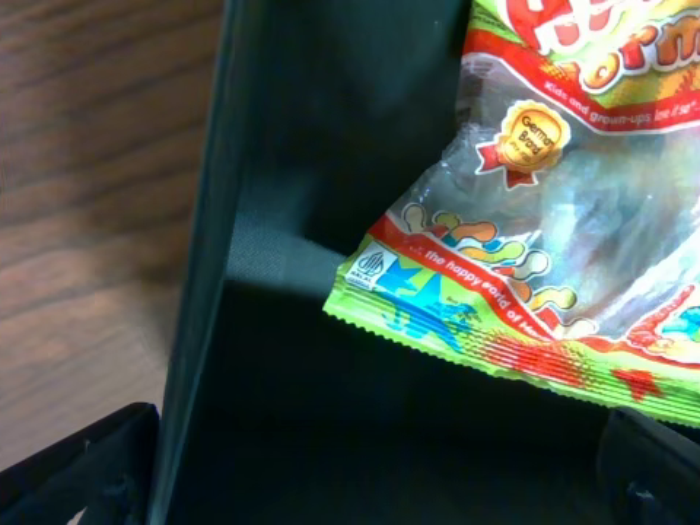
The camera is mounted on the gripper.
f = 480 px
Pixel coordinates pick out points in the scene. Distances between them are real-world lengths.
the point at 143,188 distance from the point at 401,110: 3.4 inches
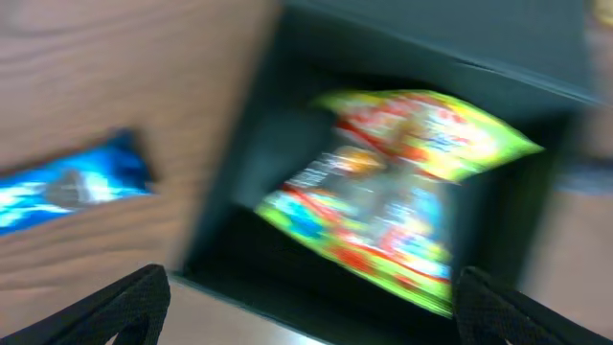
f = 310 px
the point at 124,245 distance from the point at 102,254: 0.8 inches
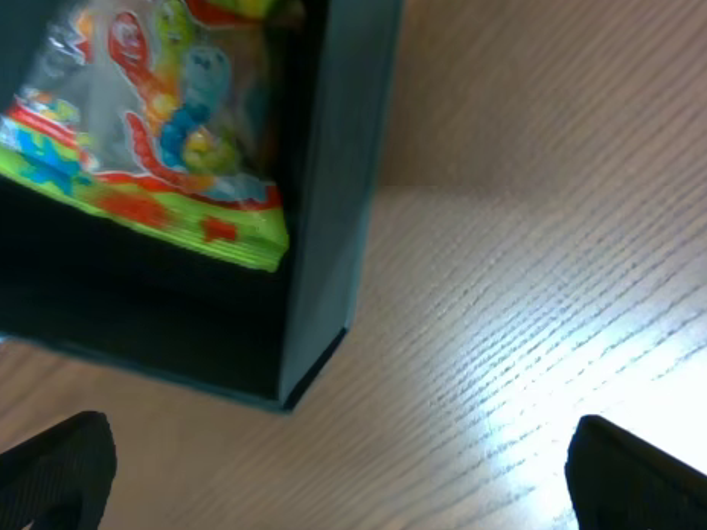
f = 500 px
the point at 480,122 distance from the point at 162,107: 4.6 inches
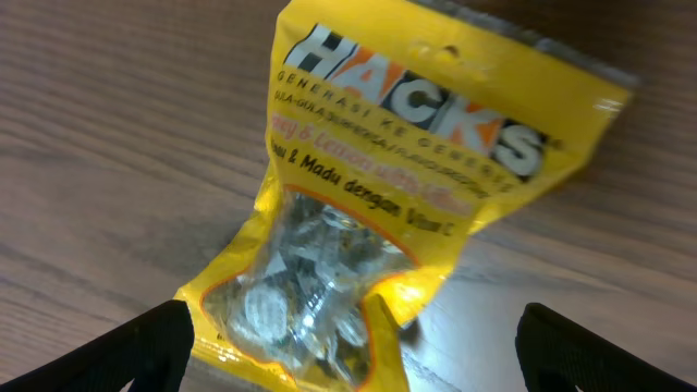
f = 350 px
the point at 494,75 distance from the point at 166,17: 5.4 inches
